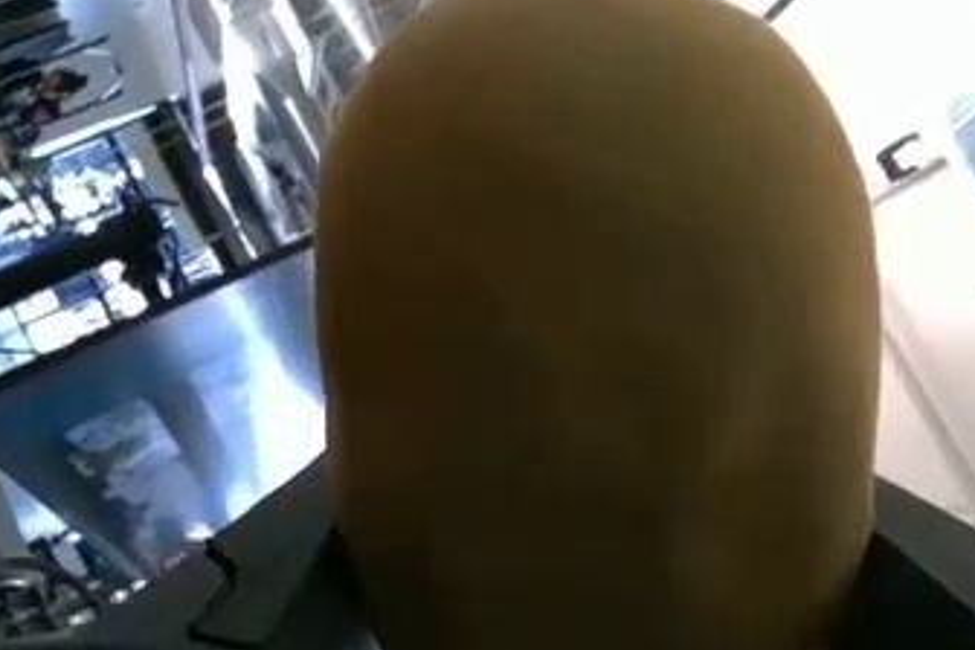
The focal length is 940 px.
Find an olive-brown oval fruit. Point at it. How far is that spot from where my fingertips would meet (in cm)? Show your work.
Where the fingertips would meet: pixel (576, 463), depth: about 11.0 cm
Olive-brown oval fruit: pixel (602, 361), depth: about 7.1 cm
Ahead = object depth - fingertip depth = 7.1 - 11.0 = -3.9 cm
Right of the fingertips: about -0.2 cm
Down from the fingertips: about -1.4 cm
Straight-line distance = sqrt(ahead^2 + right^2 + down^2) = sqrt((-3.9)^2 + (-0.2)^2 + (-1.4)^2) = 4.1 cm
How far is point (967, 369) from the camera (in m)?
2.51
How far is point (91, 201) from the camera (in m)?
5.78
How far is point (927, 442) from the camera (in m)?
2.77
